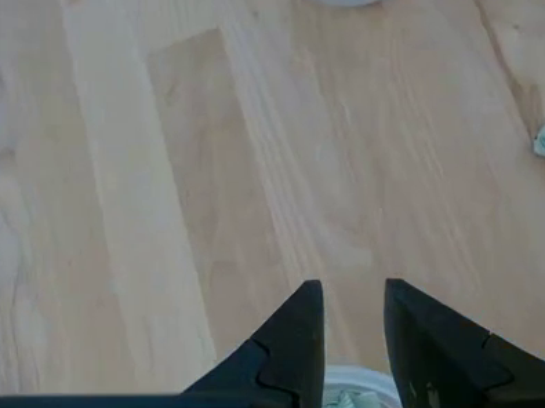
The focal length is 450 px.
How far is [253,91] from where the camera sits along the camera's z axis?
0.25m

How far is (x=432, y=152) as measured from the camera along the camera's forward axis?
0.740 ft

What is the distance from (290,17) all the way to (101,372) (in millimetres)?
223

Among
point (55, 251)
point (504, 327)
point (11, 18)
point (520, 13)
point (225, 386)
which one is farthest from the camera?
point (11, 18)

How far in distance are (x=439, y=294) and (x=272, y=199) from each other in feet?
0.32

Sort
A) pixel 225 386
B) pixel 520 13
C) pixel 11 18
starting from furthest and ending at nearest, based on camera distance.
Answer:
pixel 11 18, pixel 520 13, pixel 225 386

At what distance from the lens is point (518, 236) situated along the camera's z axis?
20.9cm

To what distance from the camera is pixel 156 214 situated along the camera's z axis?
0.25 metres

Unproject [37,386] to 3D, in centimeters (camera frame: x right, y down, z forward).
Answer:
(-12.8, 10.0, 25.1)

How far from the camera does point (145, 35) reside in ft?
0.91

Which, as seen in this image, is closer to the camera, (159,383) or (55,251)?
(159,383)

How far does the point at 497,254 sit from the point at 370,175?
7.4 cm

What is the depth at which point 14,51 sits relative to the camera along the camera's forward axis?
0.29 metres

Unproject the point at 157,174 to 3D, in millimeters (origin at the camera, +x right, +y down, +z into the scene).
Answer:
(-64, -17, 258)

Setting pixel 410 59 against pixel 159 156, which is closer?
pixel 410 59

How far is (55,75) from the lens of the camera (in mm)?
285

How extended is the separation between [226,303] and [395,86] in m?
0.15

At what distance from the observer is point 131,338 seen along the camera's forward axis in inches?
9.59

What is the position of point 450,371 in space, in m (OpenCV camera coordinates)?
(0.027, 0.026, 0.065)

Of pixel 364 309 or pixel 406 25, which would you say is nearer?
pixel 364 309

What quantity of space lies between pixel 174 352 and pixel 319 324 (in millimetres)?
174

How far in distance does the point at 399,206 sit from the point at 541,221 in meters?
0.07

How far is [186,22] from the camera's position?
27.2 cm
